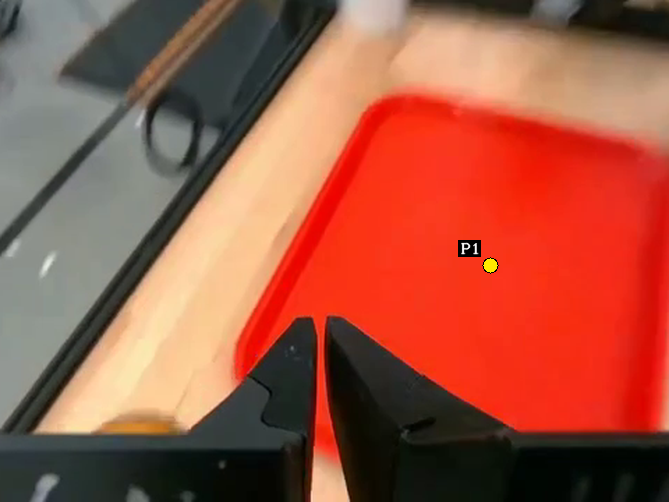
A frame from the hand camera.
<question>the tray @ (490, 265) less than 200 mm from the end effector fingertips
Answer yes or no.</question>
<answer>No</answer>
